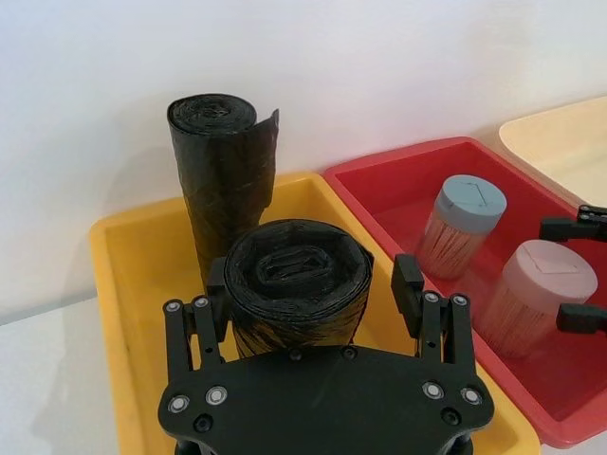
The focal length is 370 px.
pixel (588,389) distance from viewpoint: 281 mm
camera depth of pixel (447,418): 99 mm
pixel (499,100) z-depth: 408 mm
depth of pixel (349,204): 309 mm
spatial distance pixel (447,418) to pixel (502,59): 383 mm
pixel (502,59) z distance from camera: 368 mm
